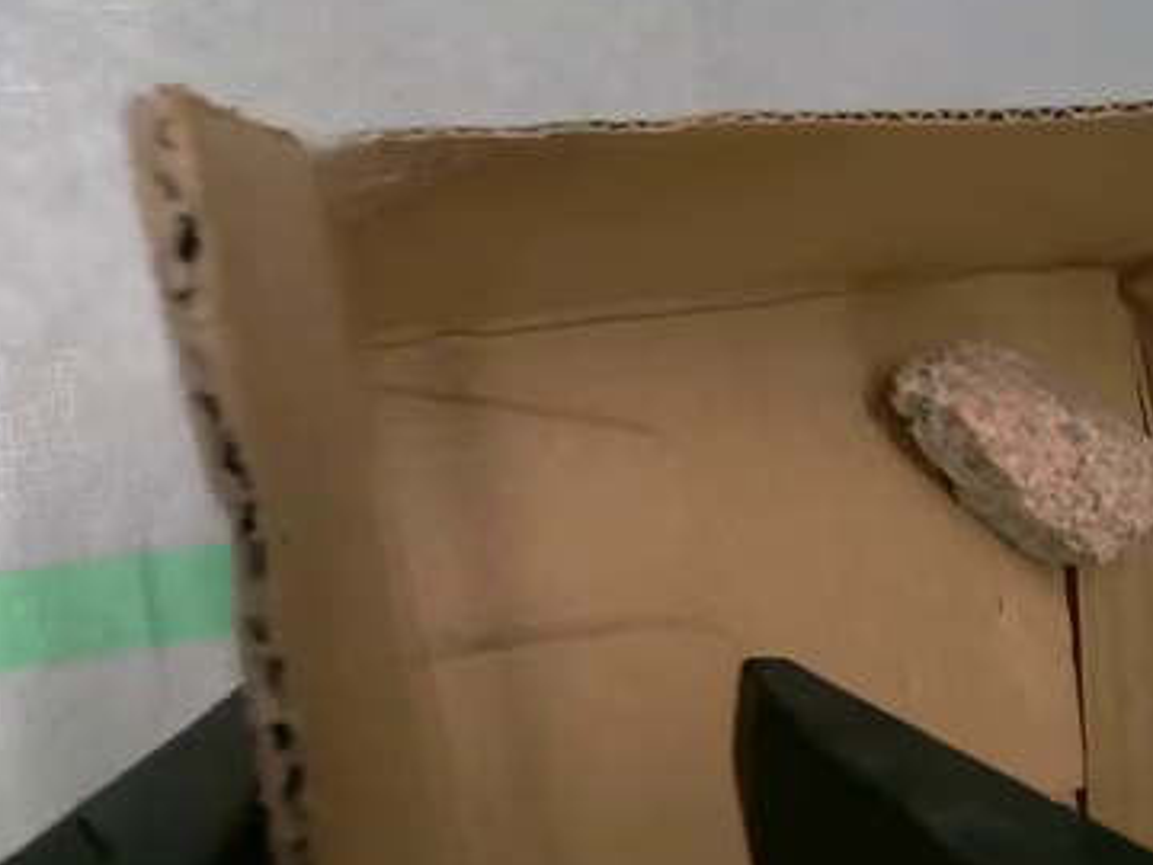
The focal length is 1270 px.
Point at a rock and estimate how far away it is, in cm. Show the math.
Location: (1042, 462)
Edge pixels: (900, 370), (1145, 533)
Apparent size = sqrt((1145 - 900)**2 + (533 - 370)**2) = 294 px
Real size ~ 6.5 cm
Distance = focal length * real size / apparent size = 1270 * 6.5 / 294 = 28.1 cm
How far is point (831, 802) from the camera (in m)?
0.09
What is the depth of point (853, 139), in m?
0.18
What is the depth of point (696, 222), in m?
0.22
